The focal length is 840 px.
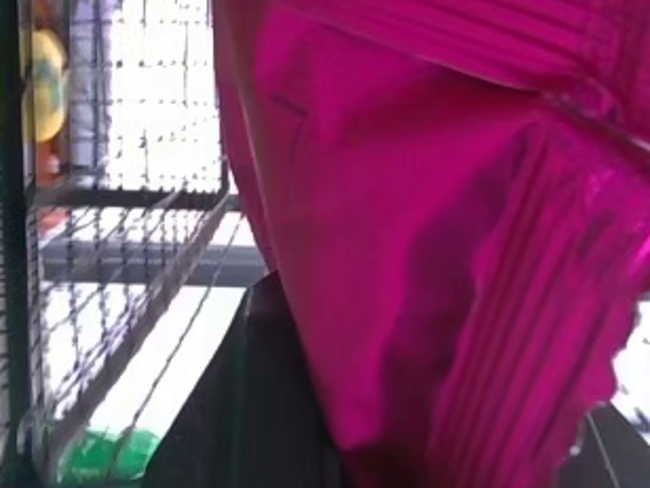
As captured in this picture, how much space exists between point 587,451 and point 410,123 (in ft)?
0.096

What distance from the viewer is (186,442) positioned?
6.4 cm

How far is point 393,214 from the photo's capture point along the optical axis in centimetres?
6.3

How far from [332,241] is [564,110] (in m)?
0.019

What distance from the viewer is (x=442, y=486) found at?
64 millimetres

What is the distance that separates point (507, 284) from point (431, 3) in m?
0.021

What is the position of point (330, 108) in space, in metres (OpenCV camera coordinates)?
(0.000, -0.011, 0.065)

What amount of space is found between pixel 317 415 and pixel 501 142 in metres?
0.025

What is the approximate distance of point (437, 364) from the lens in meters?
0.063

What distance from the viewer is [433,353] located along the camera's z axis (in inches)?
2.49

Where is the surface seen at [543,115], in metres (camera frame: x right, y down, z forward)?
(0.015, -0.009, 0.060)

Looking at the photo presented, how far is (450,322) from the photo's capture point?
0.063 metres

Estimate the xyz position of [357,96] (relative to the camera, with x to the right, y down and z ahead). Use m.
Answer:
(0.002, -0.011, 0.064)

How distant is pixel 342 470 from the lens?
6.5cm

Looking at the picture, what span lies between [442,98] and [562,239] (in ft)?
0.044

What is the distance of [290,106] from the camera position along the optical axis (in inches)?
2.65

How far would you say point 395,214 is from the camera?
63 millimetres

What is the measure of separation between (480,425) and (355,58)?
0.095 feet
